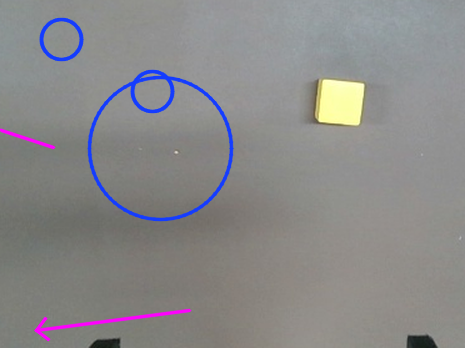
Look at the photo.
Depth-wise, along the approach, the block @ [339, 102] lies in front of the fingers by 41.3 cm.
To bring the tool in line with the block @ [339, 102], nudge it right.
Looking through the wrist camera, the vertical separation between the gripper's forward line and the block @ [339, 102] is 9.1 cm up.
